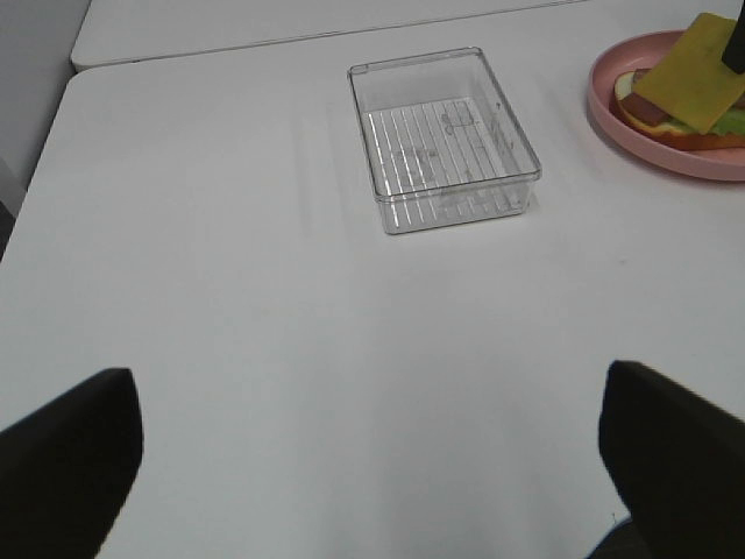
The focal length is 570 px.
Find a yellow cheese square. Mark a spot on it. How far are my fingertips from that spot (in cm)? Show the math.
Where the fingertips would meet: at (370, 405), depth ~ 12.1 cm
Yellow cheese square: at (692, 84), depth ~ 49.4 cm
Ahead = object depth - fingertip depth = 49.4 - 12.1 = 37.3 cm
Right of the fingertips ~ 27.4 cm
Down from the fingertips ~ -17.6 cm
Straight-line distance = sqrt(ahead**2 + right**2 + down**2) = sqrt(37.3**2 + 27.4**2 + (-17.6)**2) = 49.5 cm
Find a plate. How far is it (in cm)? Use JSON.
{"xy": [643, 51], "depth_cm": 59.7}
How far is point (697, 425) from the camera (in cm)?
9.1
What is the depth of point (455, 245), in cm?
47.2
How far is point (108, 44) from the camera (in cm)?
71.6
